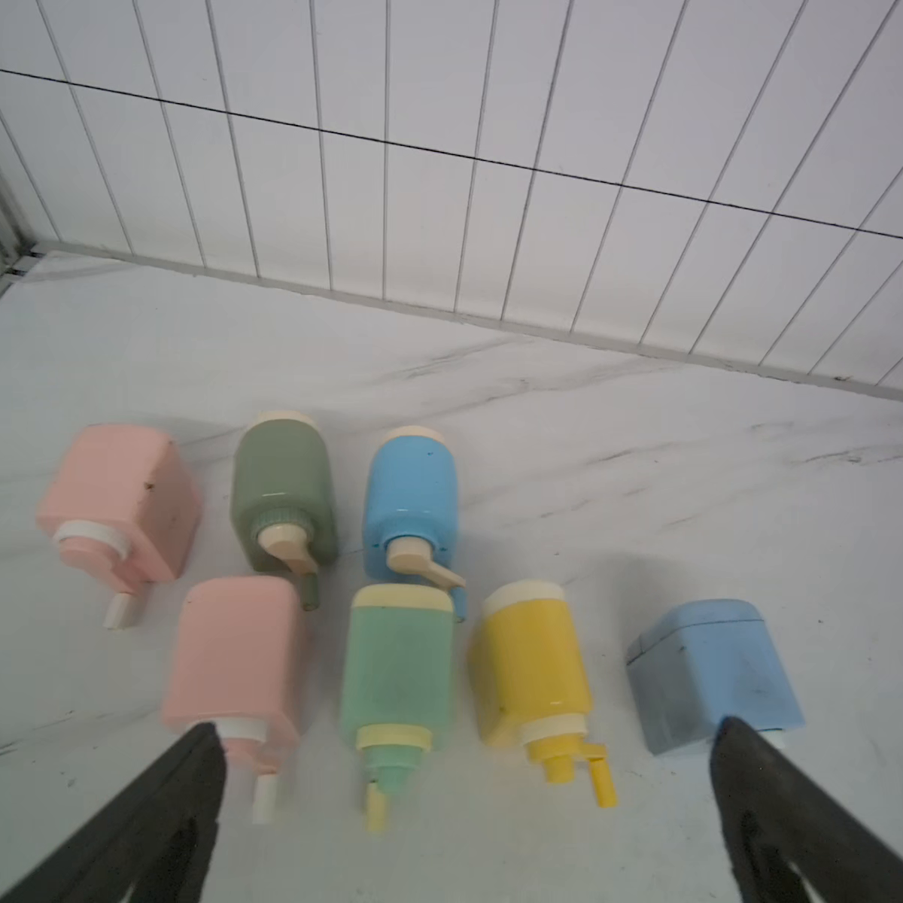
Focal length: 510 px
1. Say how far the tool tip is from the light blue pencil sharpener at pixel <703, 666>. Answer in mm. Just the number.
214
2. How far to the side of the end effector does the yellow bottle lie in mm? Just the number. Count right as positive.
+39
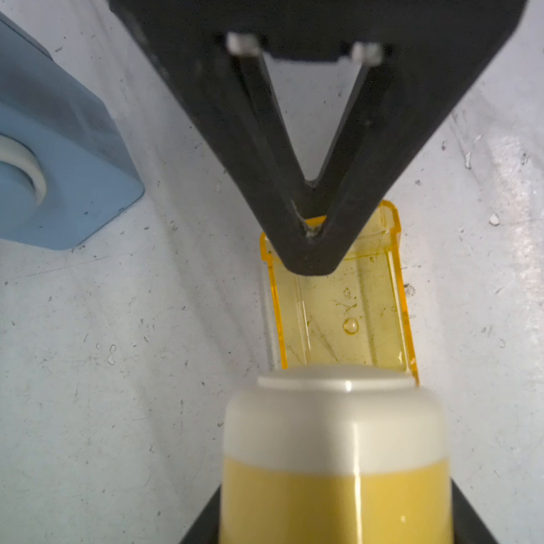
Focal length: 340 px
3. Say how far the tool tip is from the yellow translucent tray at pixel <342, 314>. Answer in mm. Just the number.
60
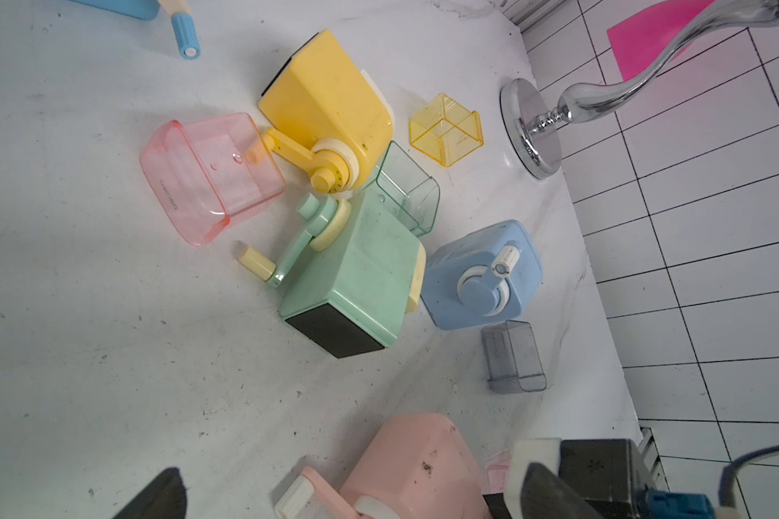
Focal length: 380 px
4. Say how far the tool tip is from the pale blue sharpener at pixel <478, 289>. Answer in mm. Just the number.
202
